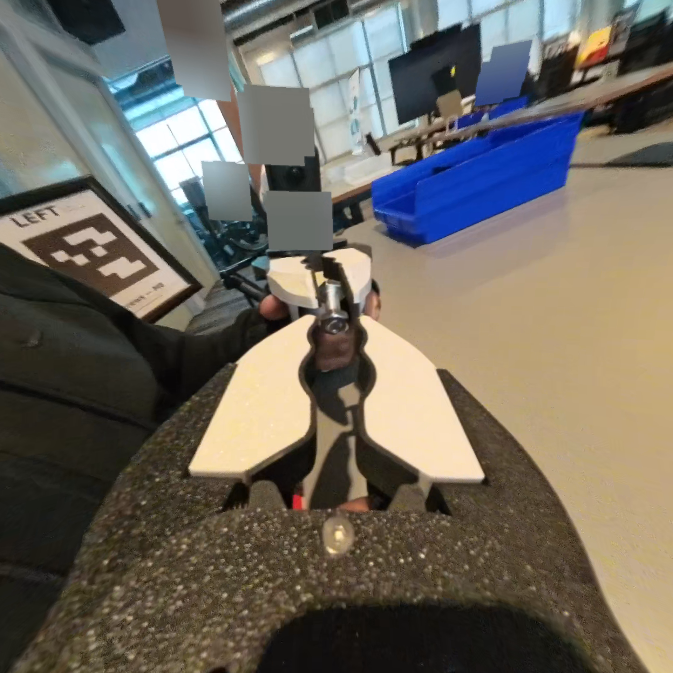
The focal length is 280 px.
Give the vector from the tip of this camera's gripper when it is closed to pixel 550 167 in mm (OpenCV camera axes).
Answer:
(348, -264, 316)

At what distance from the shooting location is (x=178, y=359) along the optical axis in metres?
0.37

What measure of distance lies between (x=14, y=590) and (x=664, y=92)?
3.52 metres

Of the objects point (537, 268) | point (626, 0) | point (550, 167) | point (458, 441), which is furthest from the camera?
point (626, 0)

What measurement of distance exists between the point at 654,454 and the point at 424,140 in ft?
14.69

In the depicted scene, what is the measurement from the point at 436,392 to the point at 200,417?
0.07m

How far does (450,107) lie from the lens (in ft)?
10.10

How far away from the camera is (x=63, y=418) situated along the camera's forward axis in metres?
0.16

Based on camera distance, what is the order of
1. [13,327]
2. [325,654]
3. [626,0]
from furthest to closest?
[626,0], [13,327], [325,654]

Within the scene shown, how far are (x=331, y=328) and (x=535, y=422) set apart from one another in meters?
0.15

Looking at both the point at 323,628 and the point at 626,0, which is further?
the point at 626,0

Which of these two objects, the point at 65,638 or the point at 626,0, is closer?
the point at 65,638

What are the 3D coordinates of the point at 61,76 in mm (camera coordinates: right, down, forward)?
(-2463, -2328, 2529)

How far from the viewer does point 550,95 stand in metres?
2.99

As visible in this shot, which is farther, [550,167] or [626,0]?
[626,0]

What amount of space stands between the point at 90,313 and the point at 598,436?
16.05 inches

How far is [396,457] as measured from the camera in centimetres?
6.5

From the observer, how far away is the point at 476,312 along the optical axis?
0.29 metres

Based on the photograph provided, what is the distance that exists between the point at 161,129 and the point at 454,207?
214.66 inches

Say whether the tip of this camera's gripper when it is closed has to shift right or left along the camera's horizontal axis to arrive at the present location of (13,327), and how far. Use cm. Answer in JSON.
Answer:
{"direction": "left", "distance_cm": 21.4}

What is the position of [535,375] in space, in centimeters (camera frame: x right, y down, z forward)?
(15.0, 3.0, 21.2)

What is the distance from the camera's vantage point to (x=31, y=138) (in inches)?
77.92

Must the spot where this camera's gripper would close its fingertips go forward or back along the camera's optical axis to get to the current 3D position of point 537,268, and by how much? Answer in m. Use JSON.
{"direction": "forward", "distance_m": 0.178}

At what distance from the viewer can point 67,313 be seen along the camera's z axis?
0.806ft

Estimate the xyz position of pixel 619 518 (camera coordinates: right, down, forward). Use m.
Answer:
(0.135, 0.087, 0.135)

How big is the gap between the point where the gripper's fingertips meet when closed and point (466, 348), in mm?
167

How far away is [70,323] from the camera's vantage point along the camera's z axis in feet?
0.78
